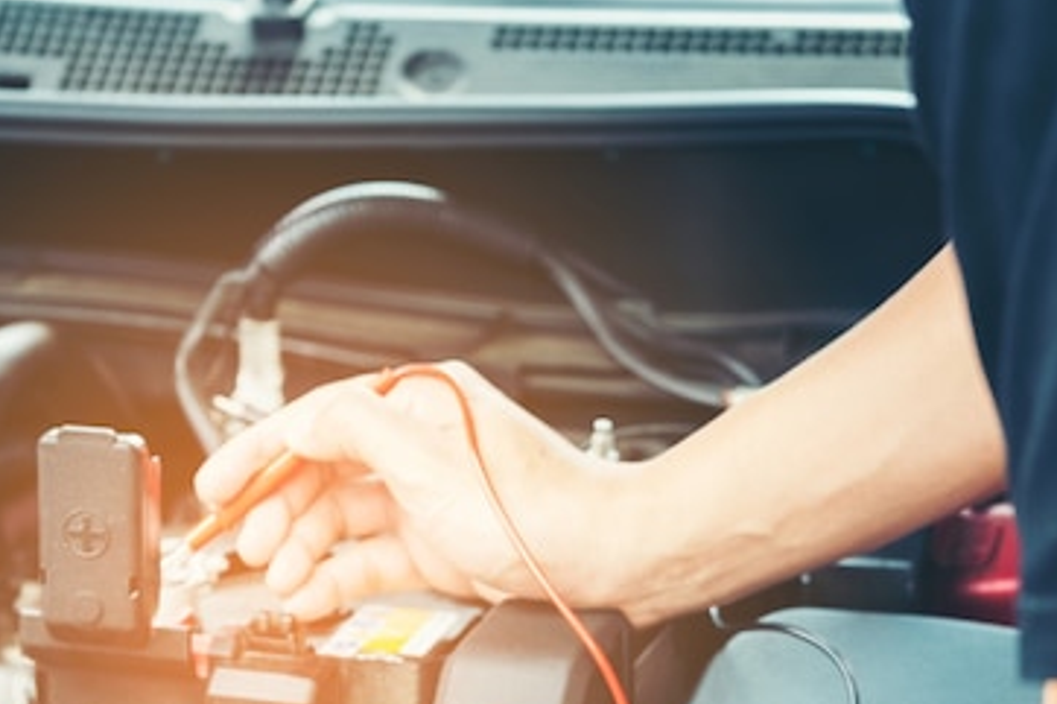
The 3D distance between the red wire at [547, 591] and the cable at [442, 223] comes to 323 millimetres.
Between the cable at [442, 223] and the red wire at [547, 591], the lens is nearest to the red wire.
